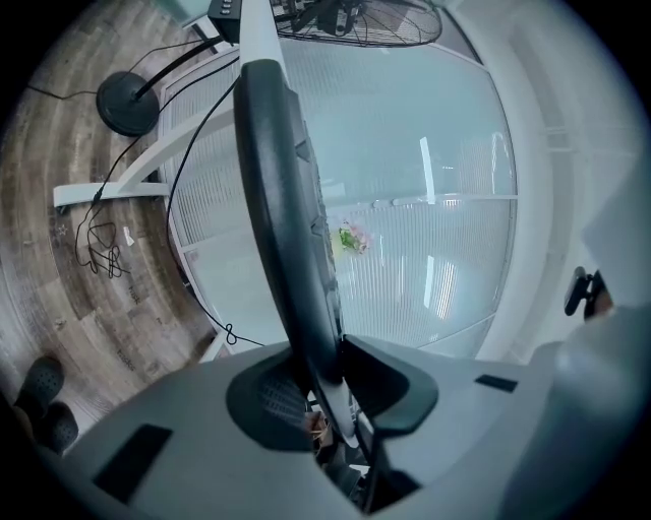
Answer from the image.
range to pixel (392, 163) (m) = 0.61
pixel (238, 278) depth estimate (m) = 0.73
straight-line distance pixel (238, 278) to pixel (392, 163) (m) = 0.95
